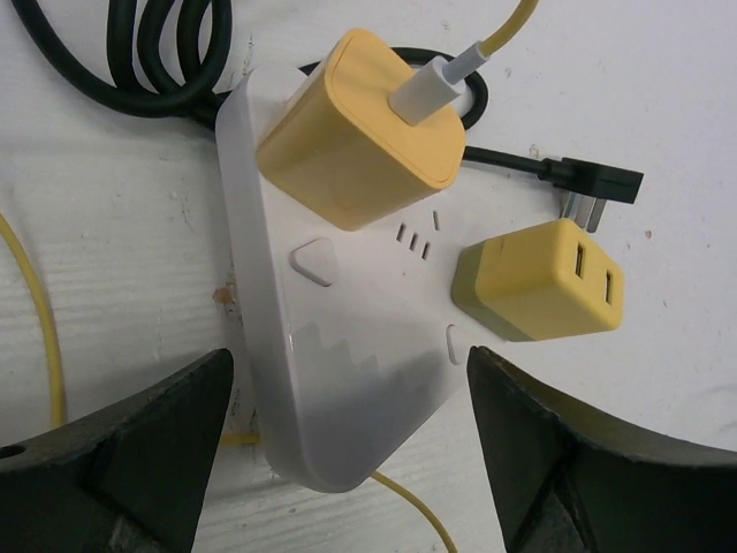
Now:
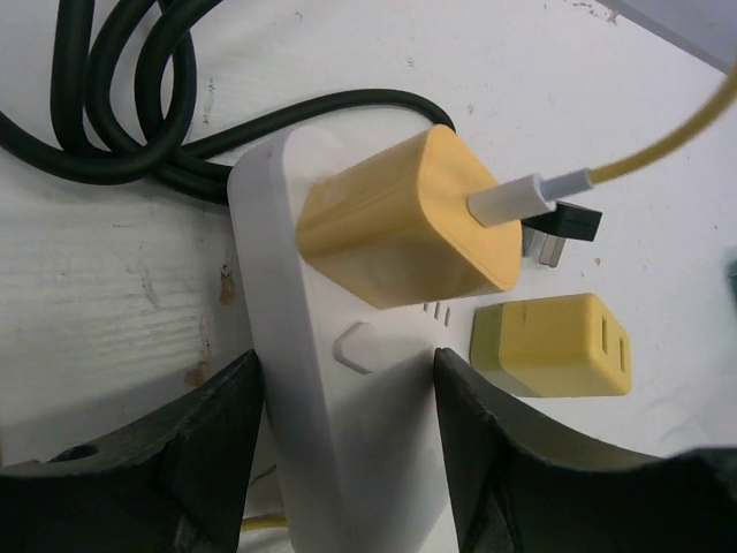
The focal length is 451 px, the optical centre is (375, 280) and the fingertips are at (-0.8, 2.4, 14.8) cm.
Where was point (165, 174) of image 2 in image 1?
[197, 112]
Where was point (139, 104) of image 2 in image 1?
[180, 51]
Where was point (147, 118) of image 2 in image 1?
[186, 63]
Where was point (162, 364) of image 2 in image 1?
[195, 279]
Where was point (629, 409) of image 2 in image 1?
[677, 391]
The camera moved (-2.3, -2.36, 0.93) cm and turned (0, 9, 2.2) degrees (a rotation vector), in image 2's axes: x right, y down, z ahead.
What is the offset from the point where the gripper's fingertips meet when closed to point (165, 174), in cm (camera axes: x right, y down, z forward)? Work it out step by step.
In image 1: (197, 112)
Lens distortion: small
Corrected for the turn = (197, 112) rotated by (0, -9, -2.2) degrees = (102, 107)
Disparity in y = 107 − 174 = -67 px
Pixels from centre = 107 − 280 = -173 px
Depth = (focal length × move down − pixels from centre × move ahead) ÷ disparity = (451 × (-2.36) − (-173) × 0.93) ÷ (-67) = (-1064.36 − (-160.89)) ÷ (-67) = -903.47 ÷ (-67) = 13.5 cm
Right of the camera = (x − centre x) × depth ÷ focal length = (165 − 375) × 13.5 ÷ 451 = -6.3 cm
Down from the camera = (y − centre y) × depth ÷ focal length = (174 − 280) × 13.5 ÷ 451 = -3.2 cm
Offset = (right, down, depth) − fingertips = (-6.3, -3.2, 13.5) − (-0.8, 2.4, 14.8) = (-5.5, -5.6, -1.3) cm
Between the fingers? no
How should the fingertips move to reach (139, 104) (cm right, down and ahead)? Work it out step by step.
In image 1: (180, 51)
Lens distortion: small
Corrected for the turn = (180, 51) rotated by (0, -9, -2.2) degrees = (79, 40)
Disparity in y = 40 − 104 = -64 px
Pixels from centre = 40 − 280 = -240 px
Depth = (focal length × move down − pixels from centre × move ahead) ÷ disparity = (451 × (-2.36) − (-240) × 0.93) ÷ (-64) = (-1064.36 − (-223.2)) ÷ (-64) = -841.16 ÷ (-64) = 13.1 cm
Right of the camera ≈ -7.0 cm
Down from the camera ≈ -5.2 cm
Offset = (right, down, depth) − fingertips = (-7.0, -5.2, 13.1) − (-0.8, 2.4, 14.8) = (-6.2, -7.6, -1.7) cm
Between the fingers? no
